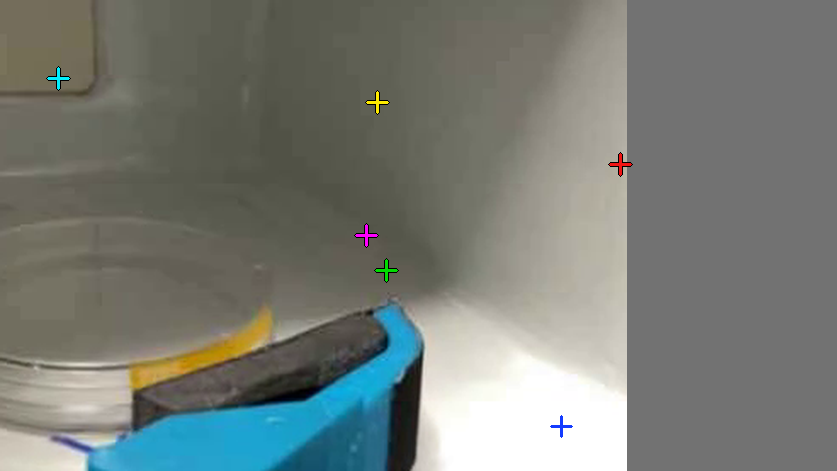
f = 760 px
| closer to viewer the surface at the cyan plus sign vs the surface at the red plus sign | the surface at the red plus sign |
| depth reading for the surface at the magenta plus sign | 34.1 centimeters |
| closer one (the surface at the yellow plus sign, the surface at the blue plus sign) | the surface at the blue plus sign |
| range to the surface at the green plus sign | 31.0 centimeters |
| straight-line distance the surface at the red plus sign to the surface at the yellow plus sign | 12.8 centimeters |
